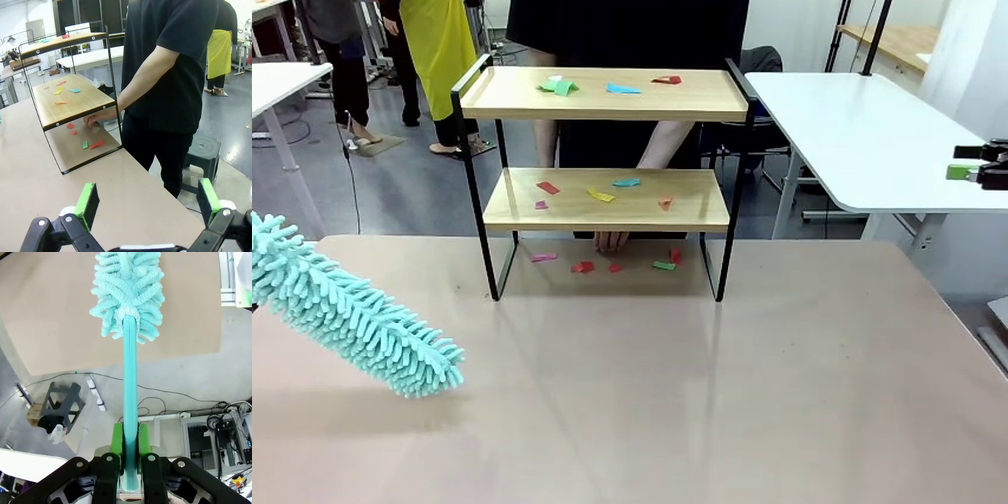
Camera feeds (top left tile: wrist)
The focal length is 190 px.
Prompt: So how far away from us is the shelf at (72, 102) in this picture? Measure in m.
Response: Around 0.532 m.

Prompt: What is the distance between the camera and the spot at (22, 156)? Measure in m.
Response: The depth is 0.603 m.

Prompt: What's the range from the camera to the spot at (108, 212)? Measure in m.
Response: 0.399 m.

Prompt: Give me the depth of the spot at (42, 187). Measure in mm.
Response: Estimated at 478 mm.

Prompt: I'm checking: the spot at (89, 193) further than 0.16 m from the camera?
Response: no

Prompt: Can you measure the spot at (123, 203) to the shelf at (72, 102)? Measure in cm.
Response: Straight line: 31.2 cm.

